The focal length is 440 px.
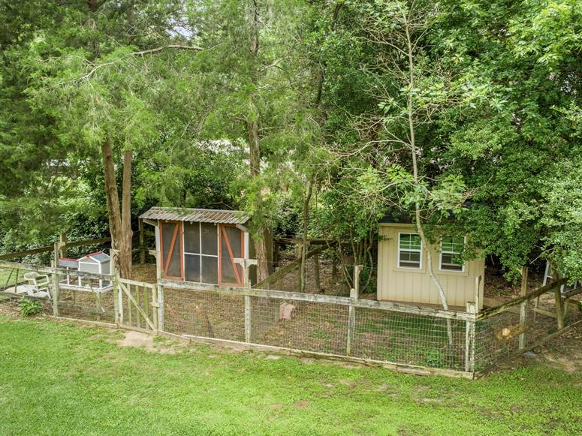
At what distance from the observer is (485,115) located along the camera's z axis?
281 inches

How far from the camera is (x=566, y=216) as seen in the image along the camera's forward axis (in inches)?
221

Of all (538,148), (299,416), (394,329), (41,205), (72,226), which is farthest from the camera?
(72,226)

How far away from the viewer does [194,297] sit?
1099 centimetres

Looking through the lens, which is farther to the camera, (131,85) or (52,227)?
(52,227)

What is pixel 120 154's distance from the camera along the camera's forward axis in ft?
42.8

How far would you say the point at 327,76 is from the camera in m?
8.54

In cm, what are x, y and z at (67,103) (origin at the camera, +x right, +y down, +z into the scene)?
(-436, -223, 841)

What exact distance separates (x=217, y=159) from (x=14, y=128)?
4415 millimetres

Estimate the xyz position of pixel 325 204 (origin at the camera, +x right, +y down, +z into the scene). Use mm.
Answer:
(721, -289, 9477)

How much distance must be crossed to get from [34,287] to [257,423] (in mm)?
7428

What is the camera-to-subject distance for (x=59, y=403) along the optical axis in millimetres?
5861

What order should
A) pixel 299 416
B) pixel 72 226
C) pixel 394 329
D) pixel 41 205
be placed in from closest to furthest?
pixel 299 416 → pixel 394 329 → pixel 41 205 → pixel 72 226

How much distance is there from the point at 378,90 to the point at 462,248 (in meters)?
3.25

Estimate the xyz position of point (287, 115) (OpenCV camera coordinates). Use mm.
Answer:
(-69, -1986, 8559)

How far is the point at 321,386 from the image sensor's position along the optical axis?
6.55 metres

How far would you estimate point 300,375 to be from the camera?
6.89 meters

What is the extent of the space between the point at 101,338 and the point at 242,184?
160 inches

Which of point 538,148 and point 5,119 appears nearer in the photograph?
point 538,148

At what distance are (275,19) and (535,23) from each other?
15.3 ft

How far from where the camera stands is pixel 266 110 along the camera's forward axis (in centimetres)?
867

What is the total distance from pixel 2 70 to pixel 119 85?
304cm

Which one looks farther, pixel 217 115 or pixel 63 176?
pixel 63 176
